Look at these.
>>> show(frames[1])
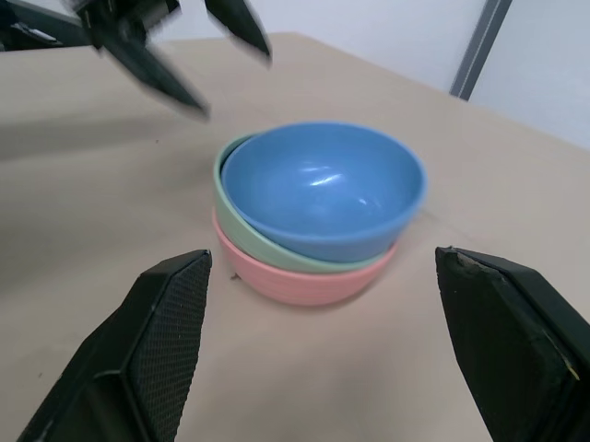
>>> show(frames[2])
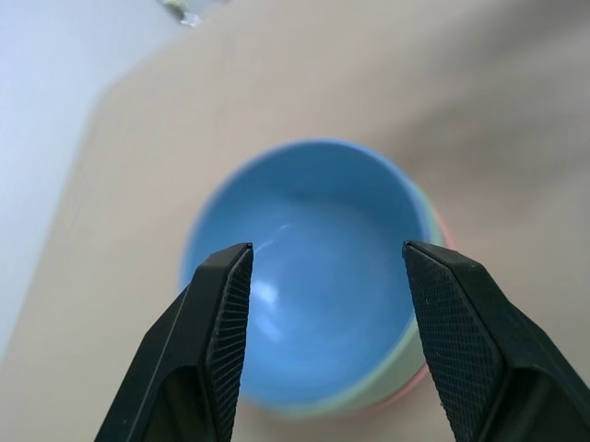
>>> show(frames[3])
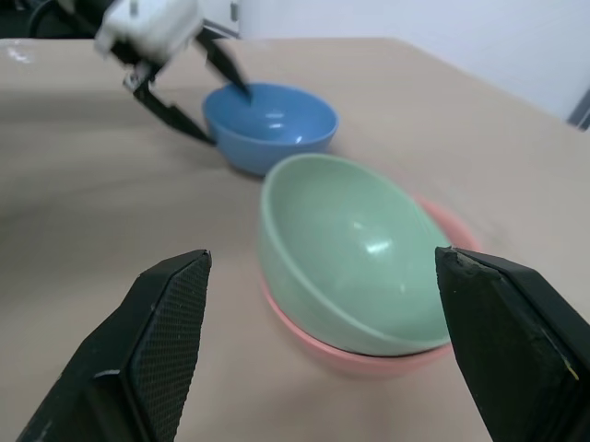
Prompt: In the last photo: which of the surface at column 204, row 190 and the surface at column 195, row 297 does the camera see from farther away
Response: The surface at column 204, row 190

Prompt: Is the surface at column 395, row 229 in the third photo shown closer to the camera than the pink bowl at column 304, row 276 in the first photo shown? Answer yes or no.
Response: No

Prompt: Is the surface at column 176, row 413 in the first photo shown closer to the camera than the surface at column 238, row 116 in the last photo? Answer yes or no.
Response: Yes

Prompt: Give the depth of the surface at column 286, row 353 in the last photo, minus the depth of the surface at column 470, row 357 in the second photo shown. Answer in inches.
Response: 6.1 inches

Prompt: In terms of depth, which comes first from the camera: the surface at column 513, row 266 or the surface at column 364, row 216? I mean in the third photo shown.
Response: The surface at column 513, row 266

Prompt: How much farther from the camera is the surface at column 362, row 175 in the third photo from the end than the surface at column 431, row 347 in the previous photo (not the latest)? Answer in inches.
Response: 8.7 inches

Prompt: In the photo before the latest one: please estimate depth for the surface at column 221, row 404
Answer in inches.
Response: 2.6 inches

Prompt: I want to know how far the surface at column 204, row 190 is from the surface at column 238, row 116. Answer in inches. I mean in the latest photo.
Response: 3.5 inches

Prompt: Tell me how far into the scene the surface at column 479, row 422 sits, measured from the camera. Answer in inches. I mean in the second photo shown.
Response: 2.5 inches

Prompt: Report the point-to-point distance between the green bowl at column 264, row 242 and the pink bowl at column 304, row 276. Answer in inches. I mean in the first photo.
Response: 1.2 inches

